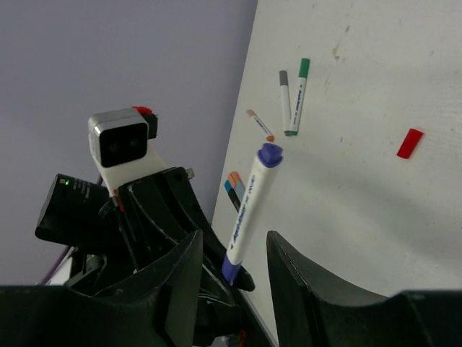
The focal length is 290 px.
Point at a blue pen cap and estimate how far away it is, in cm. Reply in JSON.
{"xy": [270, 155], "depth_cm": 12.9}
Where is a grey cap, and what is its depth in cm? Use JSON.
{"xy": [283, 74], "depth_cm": 50.4}
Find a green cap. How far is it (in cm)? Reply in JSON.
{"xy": [305, 61], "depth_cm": 44.9}
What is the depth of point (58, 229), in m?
0.27
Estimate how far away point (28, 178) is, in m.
0.60
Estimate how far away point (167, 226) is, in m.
0.23
